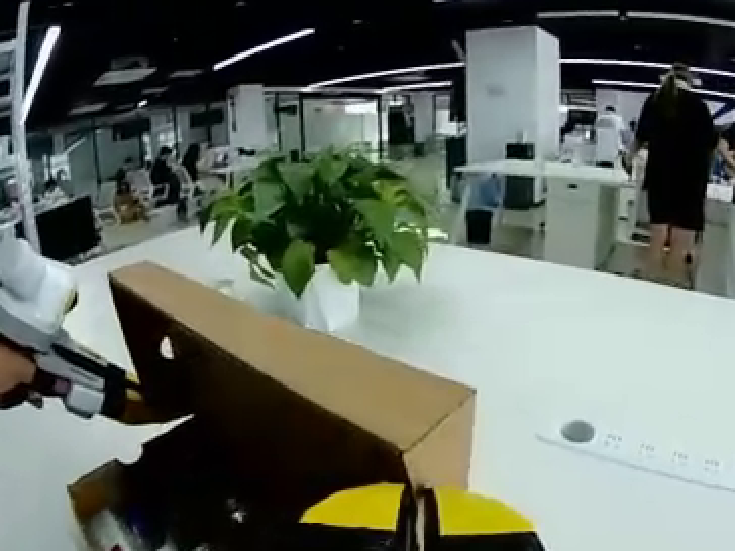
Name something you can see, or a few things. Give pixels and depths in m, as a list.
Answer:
- flush socket strip (653, 457): 0.362 m
- box (108, 501): 0.299 m

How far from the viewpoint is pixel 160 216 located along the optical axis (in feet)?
16.584

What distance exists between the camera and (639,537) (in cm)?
27.3

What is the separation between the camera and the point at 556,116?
5.189 m

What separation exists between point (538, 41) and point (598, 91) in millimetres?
1564

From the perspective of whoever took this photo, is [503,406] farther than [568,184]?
No

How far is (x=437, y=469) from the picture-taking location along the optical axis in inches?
4.59

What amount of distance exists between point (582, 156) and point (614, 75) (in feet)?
6.755

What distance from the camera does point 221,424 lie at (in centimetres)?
31.0

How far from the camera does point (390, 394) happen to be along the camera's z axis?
129mm

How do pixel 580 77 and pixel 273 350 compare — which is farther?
pixel 580 77

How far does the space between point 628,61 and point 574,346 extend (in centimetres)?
641.8

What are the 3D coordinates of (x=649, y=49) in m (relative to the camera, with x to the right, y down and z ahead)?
(4.013, -3.404, 4.614)

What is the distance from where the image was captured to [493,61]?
4.988 meters

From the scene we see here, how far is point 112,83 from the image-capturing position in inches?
206.43

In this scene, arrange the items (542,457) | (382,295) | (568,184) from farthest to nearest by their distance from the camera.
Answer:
(568,184) > (382,295) > (542,457)

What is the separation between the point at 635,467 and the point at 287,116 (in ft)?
21.012

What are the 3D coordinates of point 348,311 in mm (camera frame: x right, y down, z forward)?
(-34, 64, 747)
